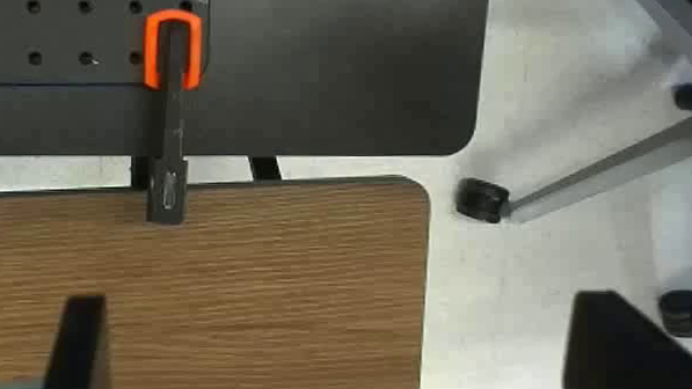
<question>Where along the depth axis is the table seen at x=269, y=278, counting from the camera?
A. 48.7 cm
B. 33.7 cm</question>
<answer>A.</answer>
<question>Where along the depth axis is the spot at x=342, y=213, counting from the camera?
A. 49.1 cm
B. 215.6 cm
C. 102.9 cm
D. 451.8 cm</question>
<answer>A.</answer>
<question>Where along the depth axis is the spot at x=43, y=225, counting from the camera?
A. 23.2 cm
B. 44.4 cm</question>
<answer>B.</answer>
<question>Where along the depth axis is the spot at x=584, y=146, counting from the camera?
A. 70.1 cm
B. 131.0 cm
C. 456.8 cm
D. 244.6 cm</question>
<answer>B.</answer>
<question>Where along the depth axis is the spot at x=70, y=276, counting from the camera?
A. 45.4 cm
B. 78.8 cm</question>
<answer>A.</answer>
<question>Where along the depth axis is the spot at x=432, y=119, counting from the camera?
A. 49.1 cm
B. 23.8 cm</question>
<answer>A.</answer>
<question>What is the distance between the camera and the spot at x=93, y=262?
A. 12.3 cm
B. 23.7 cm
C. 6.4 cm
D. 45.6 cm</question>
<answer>D.</answer>
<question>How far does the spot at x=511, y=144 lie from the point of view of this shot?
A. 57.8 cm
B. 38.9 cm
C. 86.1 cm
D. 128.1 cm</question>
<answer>D.</answer>
